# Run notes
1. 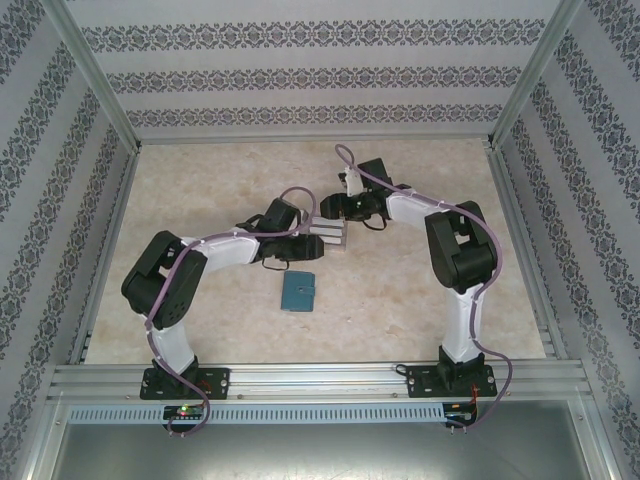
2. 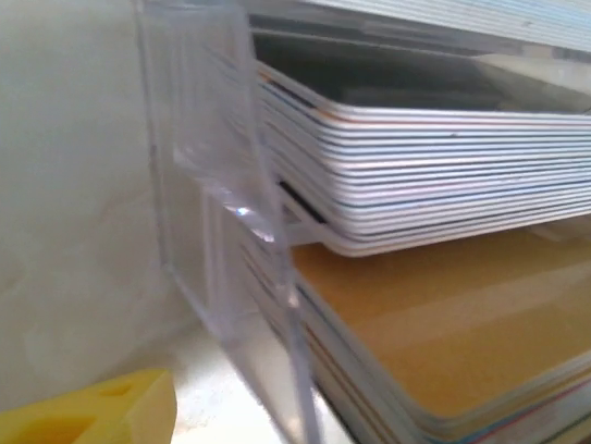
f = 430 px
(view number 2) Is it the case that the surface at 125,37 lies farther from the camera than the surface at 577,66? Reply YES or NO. NO
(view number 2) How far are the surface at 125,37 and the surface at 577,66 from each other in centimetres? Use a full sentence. Taking depth into account, the surface at 125,37 and the surface at 577,66 are 19.7 centimetres apart.
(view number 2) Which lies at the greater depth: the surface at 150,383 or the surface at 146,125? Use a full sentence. Of the surface at 150,383 and the surface at 146,125, the more remote from the camera is the surface at 146,125.
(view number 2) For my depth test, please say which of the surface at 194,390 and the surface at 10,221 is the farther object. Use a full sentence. Of the surface at 194,390 and the surface at 10,221, the one sitting further away is the surface at 194,390.
